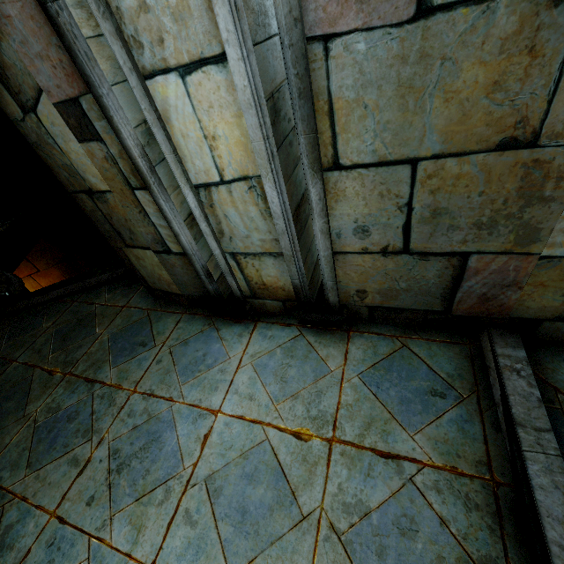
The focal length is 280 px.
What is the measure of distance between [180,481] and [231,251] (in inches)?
69.5

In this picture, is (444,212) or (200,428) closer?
(444,212)

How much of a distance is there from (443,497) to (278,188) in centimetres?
211

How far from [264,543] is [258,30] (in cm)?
283

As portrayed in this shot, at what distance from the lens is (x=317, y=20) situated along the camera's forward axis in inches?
48.4

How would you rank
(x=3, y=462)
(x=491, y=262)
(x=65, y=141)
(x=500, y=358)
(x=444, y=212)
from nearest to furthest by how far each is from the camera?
(x=444, y=212) → (x=491, y=262) → (x=500, y=358) → (x=65, y=141) → (x=3, y=462)

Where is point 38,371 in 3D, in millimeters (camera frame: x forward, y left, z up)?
(3121, 2697, -990)

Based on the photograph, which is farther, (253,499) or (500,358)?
(500,358)

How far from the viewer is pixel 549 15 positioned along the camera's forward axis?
1.04 metres

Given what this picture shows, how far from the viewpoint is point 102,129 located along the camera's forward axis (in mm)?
1930

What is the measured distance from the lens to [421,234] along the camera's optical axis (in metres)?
1.82

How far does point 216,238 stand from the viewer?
2.35 meters

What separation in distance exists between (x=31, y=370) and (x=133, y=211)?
7.62ft

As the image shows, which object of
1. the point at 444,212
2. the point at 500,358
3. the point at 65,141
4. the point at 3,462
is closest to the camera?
the point at 444,212

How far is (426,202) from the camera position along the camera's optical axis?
1.66 m

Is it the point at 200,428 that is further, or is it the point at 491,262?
the point at 200,428

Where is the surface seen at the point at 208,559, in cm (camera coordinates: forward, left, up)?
(168, 44, -165)

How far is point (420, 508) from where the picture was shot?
1.63 metres

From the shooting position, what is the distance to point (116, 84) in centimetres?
174

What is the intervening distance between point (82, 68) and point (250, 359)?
92.6 inches

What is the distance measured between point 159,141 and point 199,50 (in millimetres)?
602

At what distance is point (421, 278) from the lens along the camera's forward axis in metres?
2.06

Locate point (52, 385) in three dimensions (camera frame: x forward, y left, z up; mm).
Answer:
(2930, 2385, -1076)
